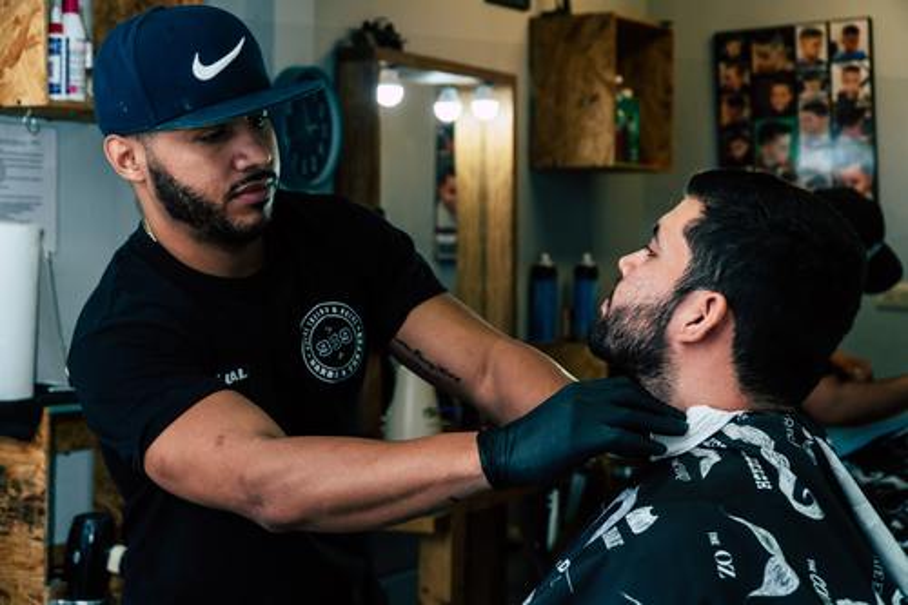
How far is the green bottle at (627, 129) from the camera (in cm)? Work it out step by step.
Edges: (627, 87), (627, 163)
True size ≈ 29.7 cm
Size in the image = 163 - 87 = 76 px
Focal length ≈ 1290 px
Depth = focal length · true size / size in the image = 1290 · 29.7 / 76 = 504.1 cm
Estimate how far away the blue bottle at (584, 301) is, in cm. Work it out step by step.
Edges: (588, 251), (581, 340)
True size ≈ 34.7 cm
Size in the image = √((588 - 581)² + (340 - 251)²) = 89 px
Depth = focal length · true size / size in the image = 1290 · 34.7 / 89 = 503.0 cm
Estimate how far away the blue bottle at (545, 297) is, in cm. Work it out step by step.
Edges: (543, 252), (543, 343)
True size ≈ 34.4 cm
Size in the image = 343 - 252 = 91 px
Depth = focal length · true size / size in the image = 1290 · 34.4 / 91 = 487.6 cm
